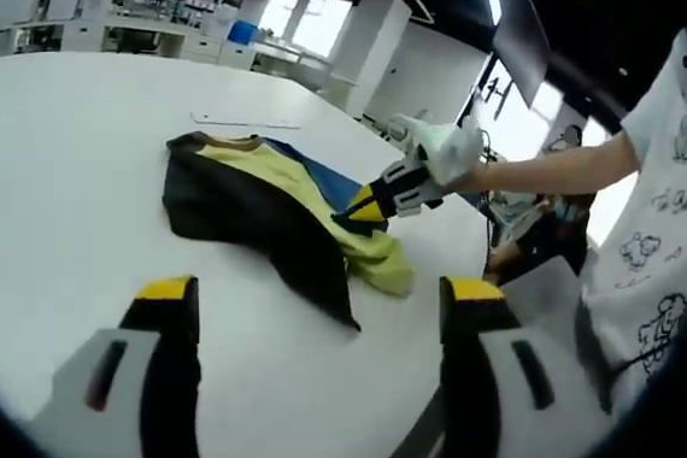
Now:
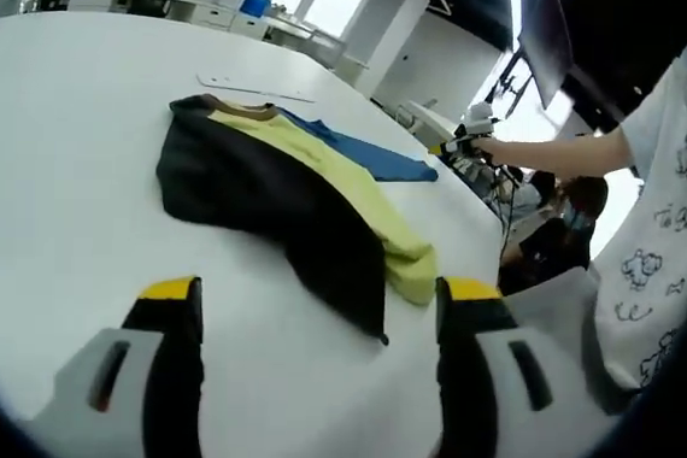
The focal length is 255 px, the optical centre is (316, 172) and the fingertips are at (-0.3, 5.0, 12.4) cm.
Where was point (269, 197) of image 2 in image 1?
[253, 216]
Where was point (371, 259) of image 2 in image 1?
[336, 258]
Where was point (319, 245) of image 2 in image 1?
[296, 252]
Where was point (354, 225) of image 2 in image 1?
[321, 234]
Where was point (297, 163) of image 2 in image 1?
[273, 187]
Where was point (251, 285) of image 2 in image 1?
[243, 289]
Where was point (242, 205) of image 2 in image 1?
[232, 223]
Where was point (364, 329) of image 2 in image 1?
[342, 320]
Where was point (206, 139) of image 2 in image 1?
[197, 171]
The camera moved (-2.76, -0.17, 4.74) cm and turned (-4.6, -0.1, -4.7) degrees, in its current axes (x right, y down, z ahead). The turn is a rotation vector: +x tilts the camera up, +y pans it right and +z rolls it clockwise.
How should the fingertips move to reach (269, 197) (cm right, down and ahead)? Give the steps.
Same point in image 1: (253, 216)
Lens distortion: too large to triangulate
Estimated depth ≈ 20.0 cm
Right of the camera = (x - centre x) · depth / focal length = (269 - 316) · 20.0 / 255 = -3.7 cm
Down from the camera = (y - centre y) · depth / focal length = (197 - 172) · 20.0 / 255 = 2.0 cm
From the fingertips = (right, down, depth) - fingertips = (-3.7, 2.0, 20.0) - (-0.3, 5.0, 12.4) = (-3.4, -3.0, 7.6) cm
Between the fingers? no
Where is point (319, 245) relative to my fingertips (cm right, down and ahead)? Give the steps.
Same point in image 1: (296, 252)
Lens distortion: small
Without the rotation = (296, 252) rotated by (4.6, 0.1, 4.7) degrees = (291, 228)
Parallax in x = 291 - 319 = -28 px
Pixels from centre = 291 - 316 = -25 px
Depth = (focal length · move right - pixels from centre · move ahead) / parallax = (255 · (-2.76) - (-25) · 4.74) / (-28) = (-703.8 - (-118.5)) / (-28) = -585.3 / (-28) = 20.9 cm
Right of the camera = (x - centre x) · depth / focal length = (319 - 316) · 20.9 / 255 = 0.2 cm
Down from the camera = (y - centre y) · depth / focal length = (245 - 172) · 20.9 / 255 = 6.0 cm
From the fingertips = (right, down, depth) - fingertips = (0.2, 6.0, 20.9) - (-0.3, 5.0, 12.4) = (0.5, 1.0, 8.5) cm
Between the fingers? no
